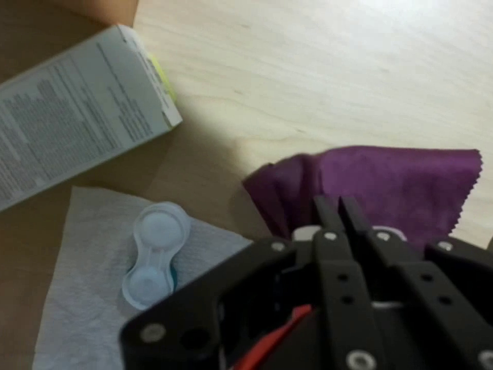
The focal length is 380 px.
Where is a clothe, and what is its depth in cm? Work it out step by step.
Position in the image: (396, 180)
Endpoints: (246, 191), (466, 199)
Size in pixels = √((466 − 246)² + (199 − 191)²) = 220 px
Actual size ≈ 12.3 cm
Distance = focal length × actual size / size in pixels = 380 × 12.3 / 220 = 21.2 cm
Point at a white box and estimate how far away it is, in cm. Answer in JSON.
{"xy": [57, 118], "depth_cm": 17.6}
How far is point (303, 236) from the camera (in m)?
0.132
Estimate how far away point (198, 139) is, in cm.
21.5
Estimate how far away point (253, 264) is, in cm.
11.1
